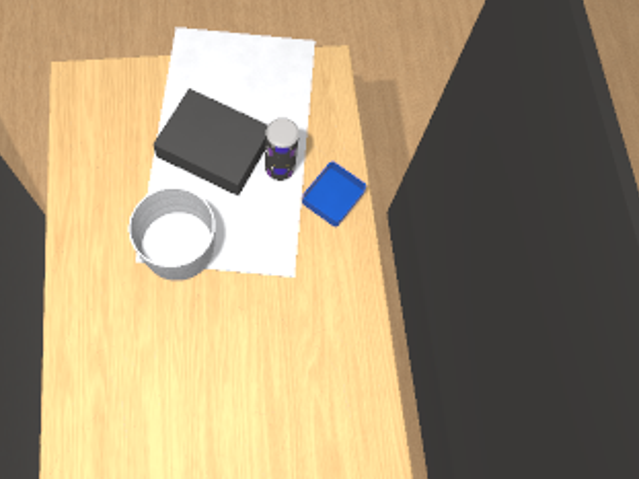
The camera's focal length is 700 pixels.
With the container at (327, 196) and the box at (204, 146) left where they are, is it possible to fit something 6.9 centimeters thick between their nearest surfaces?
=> yes
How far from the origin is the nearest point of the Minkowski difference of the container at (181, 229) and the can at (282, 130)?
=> approx. 13.5 centimeters
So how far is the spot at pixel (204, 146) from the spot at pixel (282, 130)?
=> approx. 15.6 centimeters
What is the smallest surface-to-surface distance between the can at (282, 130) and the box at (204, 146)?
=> approx. 1.2 centimeters
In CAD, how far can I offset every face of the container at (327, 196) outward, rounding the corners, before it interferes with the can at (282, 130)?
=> approx. 4.1 centimeters
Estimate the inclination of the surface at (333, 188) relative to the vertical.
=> approx. 89 deg
